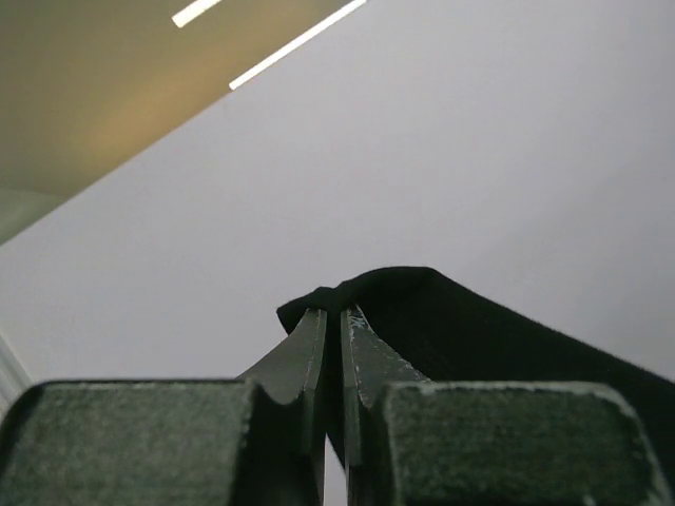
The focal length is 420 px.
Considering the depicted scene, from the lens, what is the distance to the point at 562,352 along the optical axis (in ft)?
0.491

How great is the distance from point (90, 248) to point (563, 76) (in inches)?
26.24

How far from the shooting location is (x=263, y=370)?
0.083 meters

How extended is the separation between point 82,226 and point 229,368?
0.906 feet

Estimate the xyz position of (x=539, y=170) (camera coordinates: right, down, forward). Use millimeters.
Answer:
(260, -117, 536)

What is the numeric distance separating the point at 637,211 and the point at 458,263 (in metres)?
0.243

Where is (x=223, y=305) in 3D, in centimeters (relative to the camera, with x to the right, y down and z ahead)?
(-15.7, 6.1, 55.4)

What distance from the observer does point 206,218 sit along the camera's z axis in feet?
1.806

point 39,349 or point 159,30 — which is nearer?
point 39,349

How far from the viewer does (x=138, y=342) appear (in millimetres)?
559

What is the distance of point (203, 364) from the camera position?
557mm

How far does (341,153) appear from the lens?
543 mm

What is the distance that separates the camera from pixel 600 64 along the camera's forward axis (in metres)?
0.527

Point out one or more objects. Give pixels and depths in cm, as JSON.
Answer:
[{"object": "black cloth", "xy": [454, 322], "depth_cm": 15.0}]

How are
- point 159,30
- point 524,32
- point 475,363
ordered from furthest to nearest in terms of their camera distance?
point 159,30 → point 524,32 → point 475,363

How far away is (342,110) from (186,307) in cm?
33.4

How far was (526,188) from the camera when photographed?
53.8 centimetres

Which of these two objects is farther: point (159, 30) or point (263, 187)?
point (159, 30)
